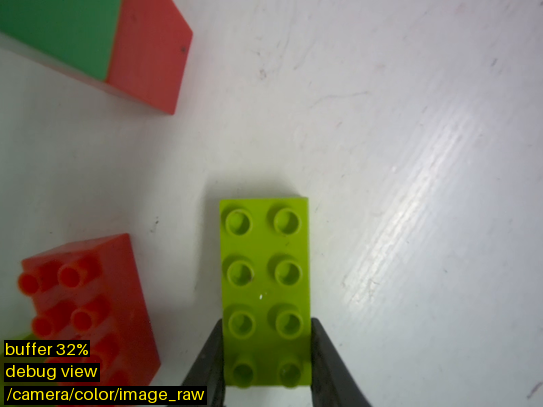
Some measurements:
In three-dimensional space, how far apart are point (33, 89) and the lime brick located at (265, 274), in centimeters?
12.2 centimetres.
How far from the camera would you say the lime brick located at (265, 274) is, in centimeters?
8.3 centimetres.
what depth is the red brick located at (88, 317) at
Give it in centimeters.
8.9 centimetres.
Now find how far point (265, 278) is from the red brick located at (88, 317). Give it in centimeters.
7.1 centimetres.
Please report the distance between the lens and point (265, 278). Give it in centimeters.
8.3 centimetres.
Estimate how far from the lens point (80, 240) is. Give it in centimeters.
10.4 centimetres.
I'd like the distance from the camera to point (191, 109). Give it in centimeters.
9.5 centimetres.
